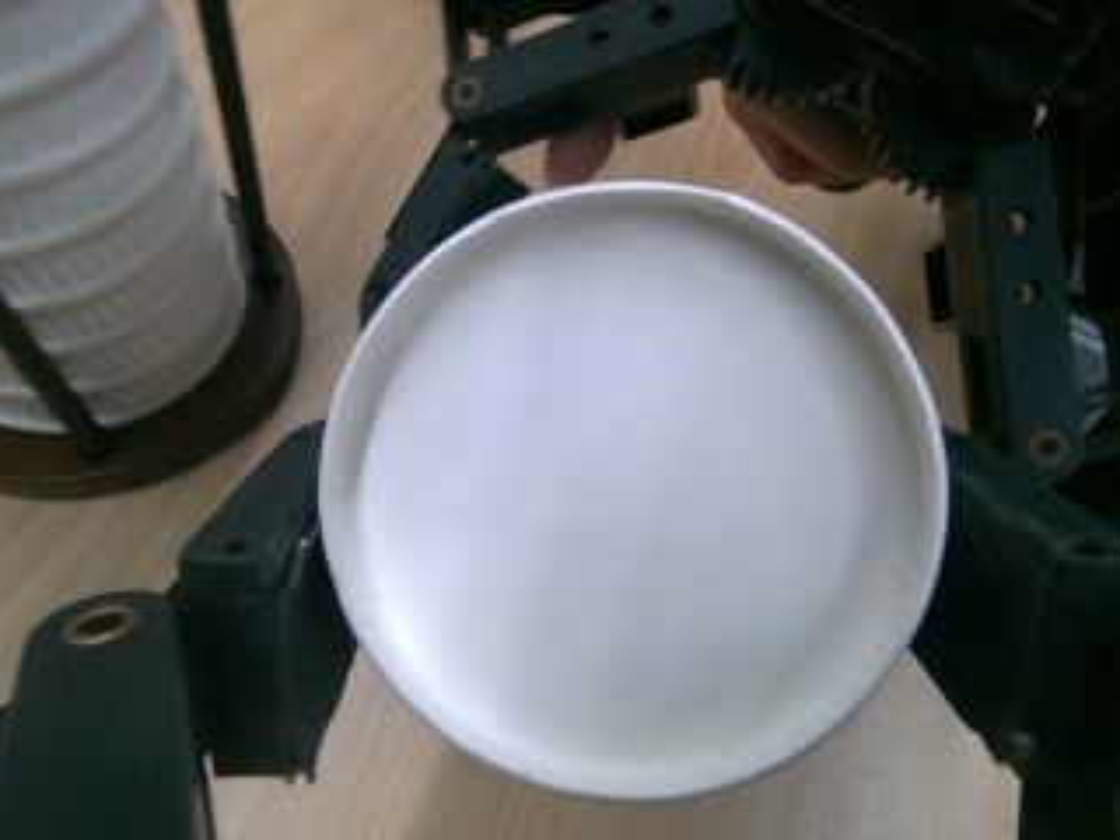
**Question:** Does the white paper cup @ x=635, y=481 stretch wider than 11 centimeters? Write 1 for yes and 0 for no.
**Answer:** 0

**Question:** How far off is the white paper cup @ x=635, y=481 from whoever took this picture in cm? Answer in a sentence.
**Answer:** The camera is 7.1 centimeters from the white paper cup @ x=635, y=481.

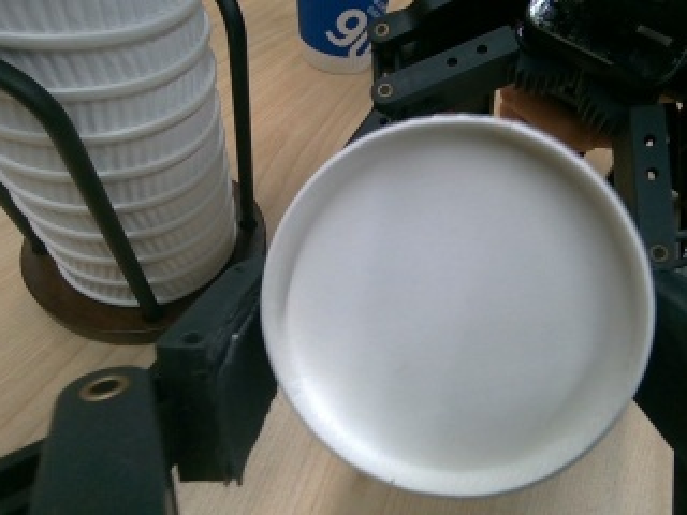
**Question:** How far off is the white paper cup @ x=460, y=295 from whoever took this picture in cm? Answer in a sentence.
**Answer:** The camera is 7.2 centimeters from the white paper cup @ x=460, y=295.

